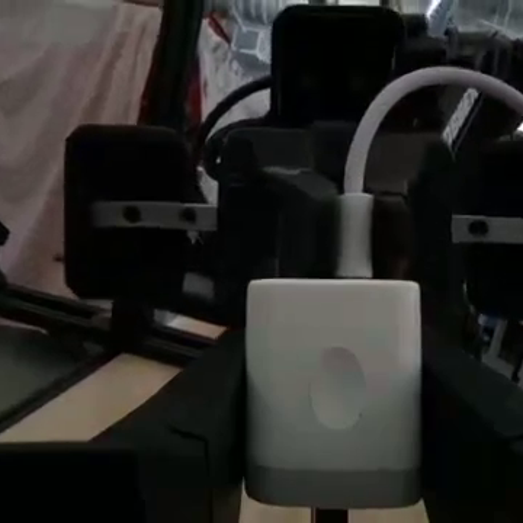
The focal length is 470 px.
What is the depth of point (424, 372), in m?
0.086
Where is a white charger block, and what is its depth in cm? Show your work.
Location: (333, 327)
Edges: (247, 393), (420, 393)
Span in pixels = 420 − 247 = 173 px
Actual span ≈ 3.1 cm
Depth = focal length × actual span / span in pixels = 470 × 3.1 / 173 = 8.4 cm
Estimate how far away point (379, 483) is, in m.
0.081
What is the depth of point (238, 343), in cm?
9.4
